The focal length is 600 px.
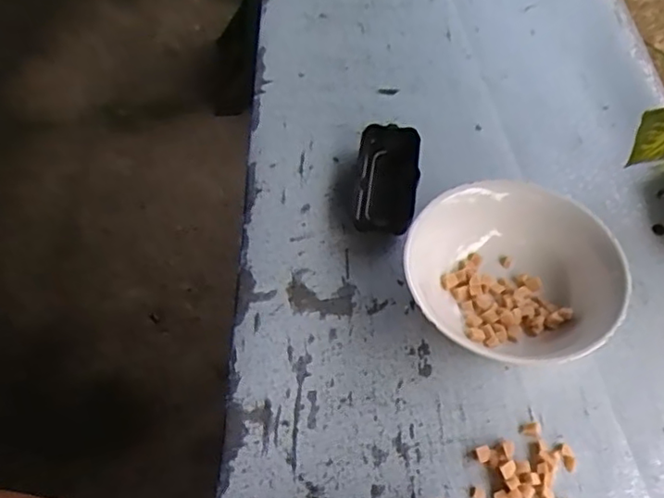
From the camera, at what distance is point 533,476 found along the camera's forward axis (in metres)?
0.37

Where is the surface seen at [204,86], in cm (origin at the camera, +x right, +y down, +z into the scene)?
(-31.8, -40.6, 158.1)

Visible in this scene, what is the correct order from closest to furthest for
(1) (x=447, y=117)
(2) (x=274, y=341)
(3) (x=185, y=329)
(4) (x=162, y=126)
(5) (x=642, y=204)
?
(2) (x=274, y=341)
(5) (x=642, y=204)
(1) (x=447, y=117)
(3) (x=185, y=329)
(4) (x=162, y=126)

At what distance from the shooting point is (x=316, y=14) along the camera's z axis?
2.244 feet

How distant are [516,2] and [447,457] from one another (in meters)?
0.55

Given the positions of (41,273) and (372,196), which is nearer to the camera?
(372,196)

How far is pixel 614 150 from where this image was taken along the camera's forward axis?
0.56m

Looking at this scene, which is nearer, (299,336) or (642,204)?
(299,336)

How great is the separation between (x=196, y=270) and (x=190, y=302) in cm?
7.4

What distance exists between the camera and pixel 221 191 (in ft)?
4.83

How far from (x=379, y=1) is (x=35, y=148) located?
113.2cm

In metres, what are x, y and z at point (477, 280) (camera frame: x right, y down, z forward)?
(0.109, 0.024, 0.446)

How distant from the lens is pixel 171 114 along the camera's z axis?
63.57 inches

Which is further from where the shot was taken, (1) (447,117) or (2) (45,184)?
(2) (45,184)

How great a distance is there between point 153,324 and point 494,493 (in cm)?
104.4

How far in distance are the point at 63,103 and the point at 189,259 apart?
0.62 meters

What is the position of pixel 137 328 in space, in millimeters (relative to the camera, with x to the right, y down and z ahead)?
(-407, 169, 1297)

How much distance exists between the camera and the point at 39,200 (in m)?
1.45

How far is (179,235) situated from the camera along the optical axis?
1416 millimetres

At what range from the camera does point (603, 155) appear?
55.9 cm

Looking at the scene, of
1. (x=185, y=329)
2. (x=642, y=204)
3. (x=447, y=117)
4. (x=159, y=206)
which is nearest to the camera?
(x=642, y=204)

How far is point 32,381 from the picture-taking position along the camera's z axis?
123.8 centimetres

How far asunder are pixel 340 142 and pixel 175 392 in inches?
32.13
